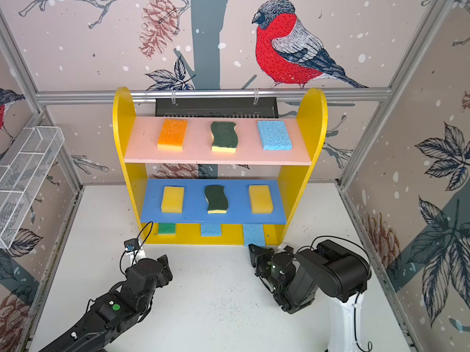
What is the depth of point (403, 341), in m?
0.822
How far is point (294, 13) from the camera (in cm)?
80.2
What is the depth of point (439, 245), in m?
0.764
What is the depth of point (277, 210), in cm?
95.5
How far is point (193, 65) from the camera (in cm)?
90.5
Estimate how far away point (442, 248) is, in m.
0.757
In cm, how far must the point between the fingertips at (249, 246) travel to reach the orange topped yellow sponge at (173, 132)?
49.2
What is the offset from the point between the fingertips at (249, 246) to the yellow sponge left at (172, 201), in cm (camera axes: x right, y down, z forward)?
-27.3, -16.2, -5.0
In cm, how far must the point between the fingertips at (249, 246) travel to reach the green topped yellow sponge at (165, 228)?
31.6
